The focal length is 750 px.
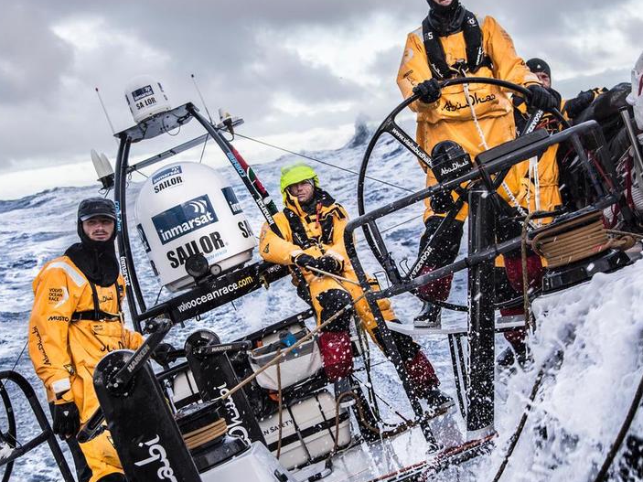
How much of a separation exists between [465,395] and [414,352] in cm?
110

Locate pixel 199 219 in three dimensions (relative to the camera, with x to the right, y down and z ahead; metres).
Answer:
(-0.86, -0.15, 5.32)

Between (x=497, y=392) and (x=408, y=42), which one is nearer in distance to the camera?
(x=497, y=392)

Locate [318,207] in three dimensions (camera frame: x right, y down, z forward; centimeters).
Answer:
(-2, -25, 560)

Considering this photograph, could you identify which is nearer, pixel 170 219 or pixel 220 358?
pixel 220 358

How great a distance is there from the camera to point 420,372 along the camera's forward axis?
4.66 meters

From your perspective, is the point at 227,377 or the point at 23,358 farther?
the point at 23,358

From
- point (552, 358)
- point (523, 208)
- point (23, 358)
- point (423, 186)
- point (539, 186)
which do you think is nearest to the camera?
point (552, 358)

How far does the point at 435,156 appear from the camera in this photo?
3.46 metres

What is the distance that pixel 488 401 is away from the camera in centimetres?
342

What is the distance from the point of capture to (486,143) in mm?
4879

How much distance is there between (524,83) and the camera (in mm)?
4430

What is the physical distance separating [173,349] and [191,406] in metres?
1.63

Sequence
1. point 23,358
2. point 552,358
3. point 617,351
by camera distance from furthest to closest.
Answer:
point 23,358
point 552,358
point 617,351

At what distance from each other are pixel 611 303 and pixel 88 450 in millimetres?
2434

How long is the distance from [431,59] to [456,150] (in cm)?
174

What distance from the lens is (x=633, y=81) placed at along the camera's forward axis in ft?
14.8

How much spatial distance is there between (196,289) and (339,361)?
115cm

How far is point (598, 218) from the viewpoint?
2.79 meters

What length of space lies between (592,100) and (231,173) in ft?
42.1

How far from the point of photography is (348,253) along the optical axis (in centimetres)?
392

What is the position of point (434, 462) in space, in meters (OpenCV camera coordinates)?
(0.50, 0.98, 3.34)

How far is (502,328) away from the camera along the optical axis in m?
3.45
